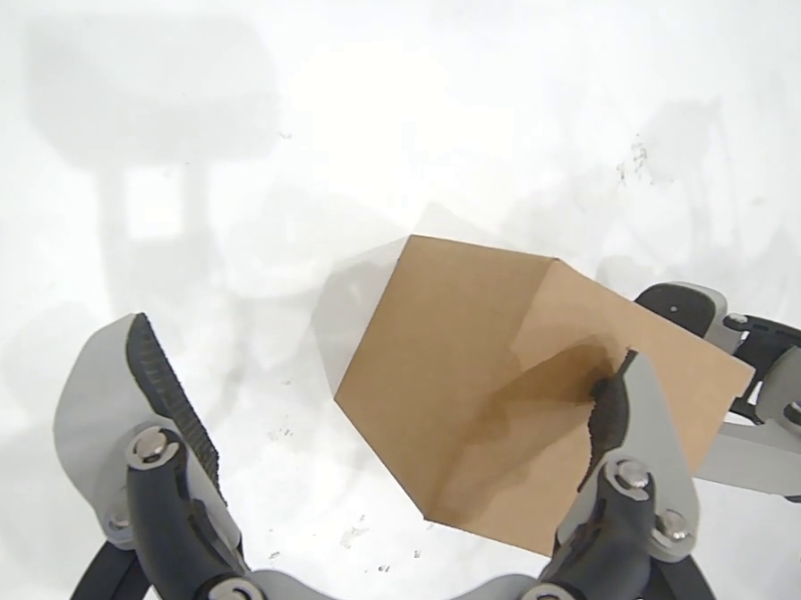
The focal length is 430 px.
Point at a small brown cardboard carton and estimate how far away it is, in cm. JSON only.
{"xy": [482, 352], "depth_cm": 12.4}
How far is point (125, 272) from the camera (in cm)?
13.9
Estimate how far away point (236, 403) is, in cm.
16.9
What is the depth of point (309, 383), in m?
0.18
